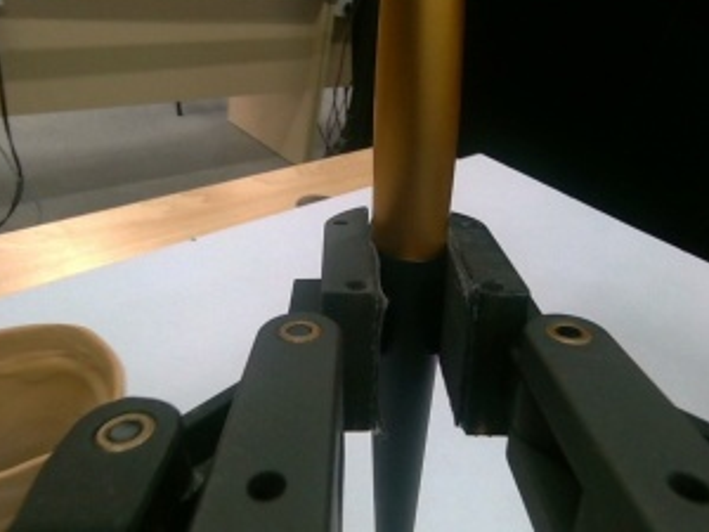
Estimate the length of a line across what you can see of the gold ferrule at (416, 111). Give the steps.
True size ≈ 1.4 cm
Opposite edges: (377, 110), (457, 114)
Size in pixels = √((457 - 377)² + (114 - 110)²) = 80 px
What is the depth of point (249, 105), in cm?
219.9
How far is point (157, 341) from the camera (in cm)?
30.0
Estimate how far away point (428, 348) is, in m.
0.099
